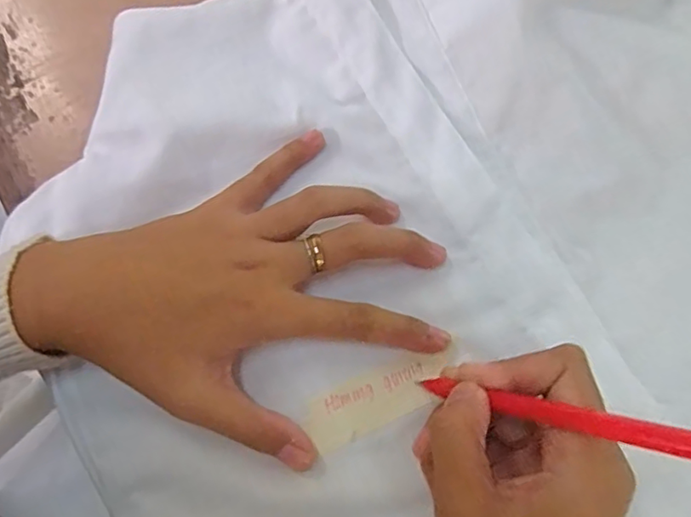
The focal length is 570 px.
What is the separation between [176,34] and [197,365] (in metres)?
0.161

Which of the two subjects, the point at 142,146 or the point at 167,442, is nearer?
the point at 167,442

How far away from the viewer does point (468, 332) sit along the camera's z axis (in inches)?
10.12

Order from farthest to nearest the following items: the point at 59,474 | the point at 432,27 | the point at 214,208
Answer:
the point at 59,474, the point at 432,27, the point at 214,208

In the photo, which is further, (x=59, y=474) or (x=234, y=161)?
(x=59, y=474)

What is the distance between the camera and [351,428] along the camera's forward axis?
24.3 centimetres

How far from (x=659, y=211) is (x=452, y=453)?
0.166 meters

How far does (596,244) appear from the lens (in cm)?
26.9

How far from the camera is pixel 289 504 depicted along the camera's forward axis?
0.755ft

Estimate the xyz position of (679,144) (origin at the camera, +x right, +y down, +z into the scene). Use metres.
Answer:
(0.164, -0.056, 0.280)

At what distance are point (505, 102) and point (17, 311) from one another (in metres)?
0.228

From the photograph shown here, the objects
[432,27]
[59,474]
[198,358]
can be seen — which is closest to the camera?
[198,358]

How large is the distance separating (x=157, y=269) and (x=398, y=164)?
0.404 ft

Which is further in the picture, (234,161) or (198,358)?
(234,161)

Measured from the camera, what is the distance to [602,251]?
0.268 m

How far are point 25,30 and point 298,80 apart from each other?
0.142m

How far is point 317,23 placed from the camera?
0.283 m

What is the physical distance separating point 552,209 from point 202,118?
0.563ft

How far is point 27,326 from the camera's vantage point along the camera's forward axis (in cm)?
20.9

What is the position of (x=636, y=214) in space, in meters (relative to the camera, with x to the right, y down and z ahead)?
(0.139, -0.021, 0.273)

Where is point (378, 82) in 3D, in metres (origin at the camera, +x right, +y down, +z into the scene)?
(0.016, -0.086, 0.281)

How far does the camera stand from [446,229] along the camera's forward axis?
10.59 inches

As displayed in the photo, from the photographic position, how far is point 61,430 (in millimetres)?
341
